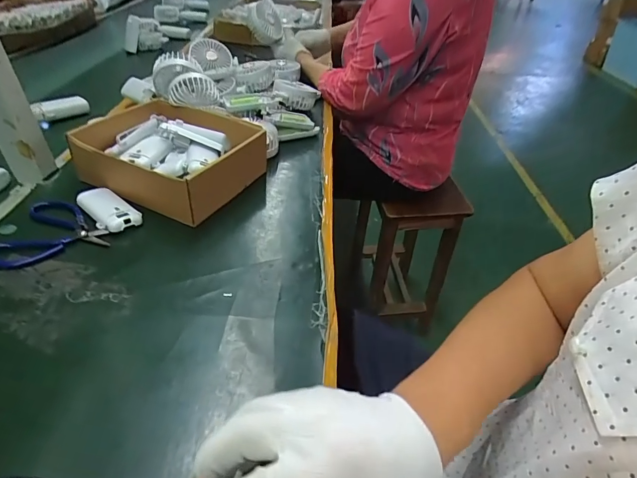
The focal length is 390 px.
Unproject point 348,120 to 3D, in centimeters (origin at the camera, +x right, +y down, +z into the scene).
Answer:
(6.7, -26.6, 86.7)

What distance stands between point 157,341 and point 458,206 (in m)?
0.780

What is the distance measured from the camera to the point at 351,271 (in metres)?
1.359

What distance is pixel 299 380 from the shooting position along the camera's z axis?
0.339 metres

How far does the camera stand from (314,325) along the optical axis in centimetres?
38.2

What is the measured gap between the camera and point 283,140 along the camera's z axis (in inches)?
26.53

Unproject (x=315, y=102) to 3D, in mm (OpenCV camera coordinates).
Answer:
(-6, -286, 807)

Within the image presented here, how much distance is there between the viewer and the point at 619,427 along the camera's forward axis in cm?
19.0

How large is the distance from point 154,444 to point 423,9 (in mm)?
686

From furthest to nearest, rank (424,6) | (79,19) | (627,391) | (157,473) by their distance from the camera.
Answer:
(79,19) → (424,6) → (157,473) → (627,391)

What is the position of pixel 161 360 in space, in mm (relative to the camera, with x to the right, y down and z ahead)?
(-140, 109, 344)

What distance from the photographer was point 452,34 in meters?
0.697

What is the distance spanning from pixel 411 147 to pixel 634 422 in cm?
70.1

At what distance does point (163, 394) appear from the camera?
0.321 meters

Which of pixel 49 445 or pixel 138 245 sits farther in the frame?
pixel 138 245

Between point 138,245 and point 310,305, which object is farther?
point 138,245

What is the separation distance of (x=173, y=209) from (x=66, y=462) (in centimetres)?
28.1

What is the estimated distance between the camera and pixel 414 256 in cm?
136.1

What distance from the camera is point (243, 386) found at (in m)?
0.330

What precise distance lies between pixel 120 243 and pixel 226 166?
0.160m

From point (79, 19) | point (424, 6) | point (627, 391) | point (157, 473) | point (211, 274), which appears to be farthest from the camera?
point (79, 19)

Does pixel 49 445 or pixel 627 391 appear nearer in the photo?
pixel 627 391

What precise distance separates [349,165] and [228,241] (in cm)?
52.6
